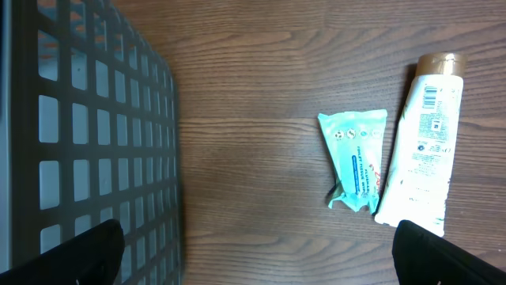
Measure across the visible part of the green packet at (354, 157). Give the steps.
True size ≈ 12.1 cm
Edge pixels: (352, 112), (358, 210)
Apparent size = √((358 − 352)² + (210 − 112)²) = 98 px
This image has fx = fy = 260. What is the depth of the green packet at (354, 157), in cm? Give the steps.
Depth = focal length × true size / apparent size = 260 × 12.1 / 98 = 32.1 cm
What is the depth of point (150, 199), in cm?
26.5
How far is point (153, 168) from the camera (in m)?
0.278
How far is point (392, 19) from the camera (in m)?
0.339
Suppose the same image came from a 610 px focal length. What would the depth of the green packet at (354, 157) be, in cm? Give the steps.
Depth = focal length × true size / apparent size = 610 × 12.1 / 98 = 75.3 cm
